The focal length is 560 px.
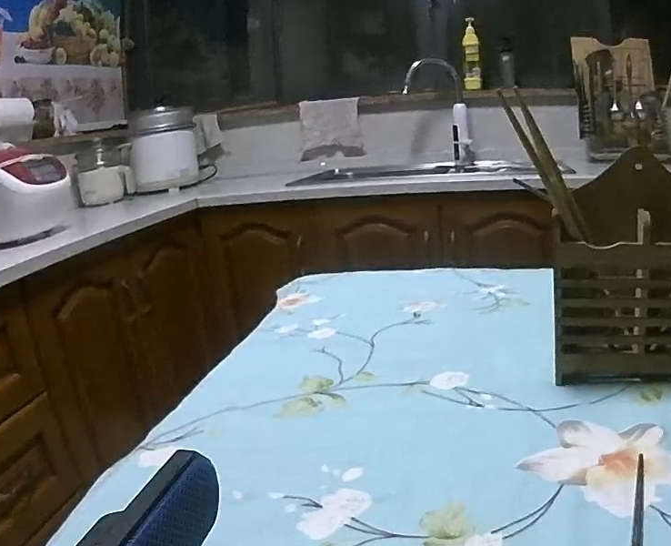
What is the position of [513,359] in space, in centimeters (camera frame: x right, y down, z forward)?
(15.5, 7.7, 47.1)

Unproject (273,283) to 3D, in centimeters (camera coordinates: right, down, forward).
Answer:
(-18.3, 2.9, 163.3)

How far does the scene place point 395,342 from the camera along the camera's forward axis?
53.9 centimetres

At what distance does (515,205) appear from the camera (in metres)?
1.39

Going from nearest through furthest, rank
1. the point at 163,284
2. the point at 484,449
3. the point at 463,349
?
the point at 484,449
the point at 463,349
the point at 163,284

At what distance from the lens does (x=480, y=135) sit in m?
1.87

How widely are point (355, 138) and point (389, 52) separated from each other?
389mm

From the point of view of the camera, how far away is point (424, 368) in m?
0.48

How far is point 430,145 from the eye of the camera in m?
1.95

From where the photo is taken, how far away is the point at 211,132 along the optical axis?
2131mm

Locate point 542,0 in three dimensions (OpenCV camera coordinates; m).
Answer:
(0.735, -1.042, 1.834)

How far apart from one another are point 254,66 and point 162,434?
2.08 metres

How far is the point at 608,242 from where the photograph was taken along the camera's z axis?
43.0cm

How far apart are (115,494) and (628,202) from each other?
17.80 inches

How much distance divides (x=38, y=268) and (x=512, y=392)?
968mm

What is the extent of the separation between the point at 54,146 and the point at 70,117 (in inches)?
6.48

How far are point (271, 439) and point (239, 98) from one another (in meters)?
2.09

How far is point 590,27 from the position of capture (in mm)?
1795

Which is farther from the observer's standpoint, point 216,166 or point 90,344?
point 216,166

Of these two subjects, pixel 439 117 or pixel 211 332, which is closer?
pixel 211 332

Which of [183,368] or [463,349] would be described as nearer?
[463,349]

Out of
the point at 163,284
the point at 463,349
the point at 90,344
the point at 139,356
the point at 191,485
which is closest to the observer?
the point at 191,485

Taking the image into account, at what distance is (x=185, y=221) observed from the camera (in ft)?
5.24
